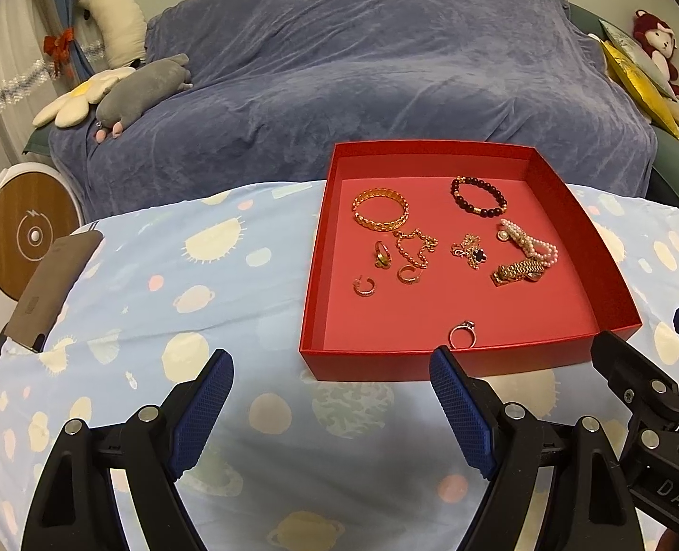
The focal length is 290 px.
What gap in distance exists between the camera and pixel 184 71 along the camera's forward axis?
2.828 feet

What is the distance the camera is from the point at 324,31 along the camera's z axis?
0.769m

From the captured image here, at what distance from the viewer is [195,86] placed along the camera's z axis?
2.866 feet

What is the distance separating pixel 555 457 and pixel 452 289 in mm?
176

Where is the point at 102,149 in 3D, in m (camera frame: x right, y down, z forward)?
(-0.824, -0.443, 0.708)

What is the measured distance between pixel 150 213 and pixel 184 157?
471mm

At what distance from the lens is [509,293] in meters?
0.213

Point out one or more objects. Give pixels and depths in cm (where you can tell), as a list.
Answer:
- ring (462, 333)
- cloth (236, 289): 24.5 cm

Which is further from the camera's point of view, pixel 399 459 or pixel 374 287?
pixel 374 287

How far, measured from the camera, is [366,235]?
10.67 inches

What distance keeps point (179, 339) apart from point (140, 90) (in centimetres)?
104.1

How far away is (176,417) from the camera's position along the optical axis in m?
0.068

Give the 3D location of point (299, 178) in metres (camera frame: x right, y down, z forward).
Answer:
(-0.104, -0.256, 0.748)

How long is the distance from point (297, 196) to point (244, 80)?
0.789 meters

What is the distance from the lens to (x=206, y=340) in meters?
0.215

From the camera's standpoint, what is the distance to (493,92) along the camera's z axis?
0.589m

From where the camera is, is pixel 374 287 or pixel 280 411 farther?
pixel 374 287

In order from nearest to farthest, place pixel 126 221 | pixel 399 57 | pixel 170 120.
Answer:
pixel 126 221
pixel 170 120
pixel 399 57
